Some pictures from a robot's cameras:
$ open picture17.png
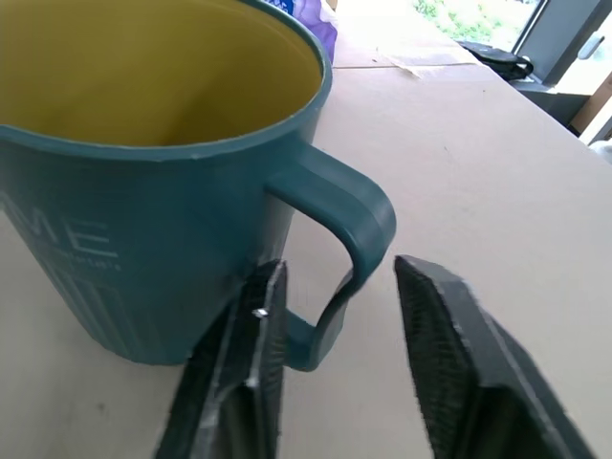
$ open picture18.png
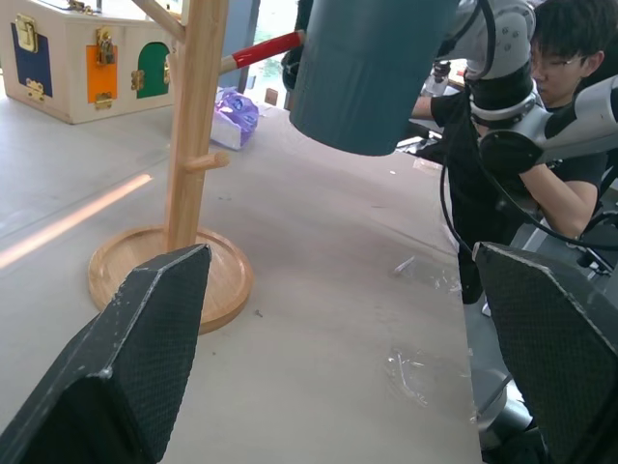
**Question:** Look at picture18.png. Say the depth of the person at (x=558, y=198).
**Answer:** 86.5 centimeters.

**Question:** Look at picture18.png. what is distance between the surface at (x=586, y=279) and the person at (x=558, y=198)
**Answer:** 95.3 centimeters.

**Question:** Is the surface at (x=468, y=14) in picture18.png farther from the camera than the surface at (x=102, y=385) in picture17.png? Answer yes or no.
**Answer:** Yes.

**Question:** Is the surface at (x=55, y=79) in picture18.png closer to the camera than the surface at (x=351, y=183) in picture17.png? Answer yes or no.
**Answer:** No.

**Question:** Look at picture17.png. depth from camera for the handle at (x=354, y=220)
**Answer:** 7.7 centimeters.

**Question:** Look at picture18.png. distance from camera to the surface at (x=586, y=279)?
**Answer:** 7.2 centimeters.

